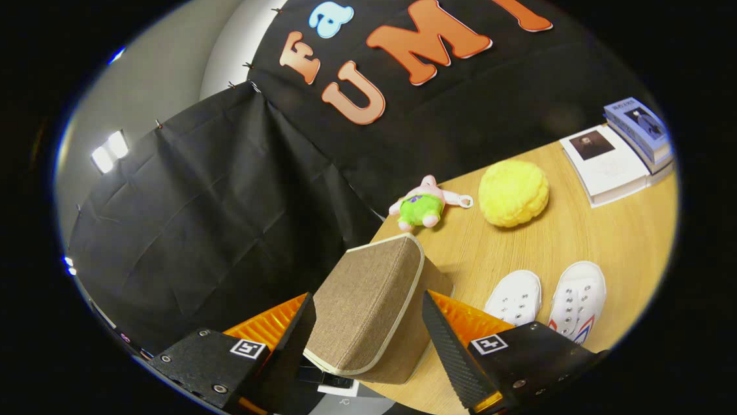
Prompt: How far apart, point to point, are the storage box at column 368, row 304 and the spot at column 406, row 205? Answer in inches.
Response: ~16.1 in

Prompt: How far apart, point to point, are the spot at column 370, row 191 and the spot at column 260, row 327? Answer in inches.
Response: ~45.5 in

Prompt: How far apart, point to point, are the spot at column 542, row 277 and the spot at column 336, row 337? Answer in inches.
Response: ~12.9 in

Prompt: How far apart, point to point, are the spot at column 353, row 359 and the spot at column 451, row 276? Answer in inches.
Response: ~11.3 in

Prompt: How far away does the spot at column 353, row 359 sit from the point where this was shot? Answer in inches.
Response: ~7.5 in

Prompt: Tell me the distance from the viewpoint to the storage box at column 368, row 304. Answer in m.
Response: ~0.252 m

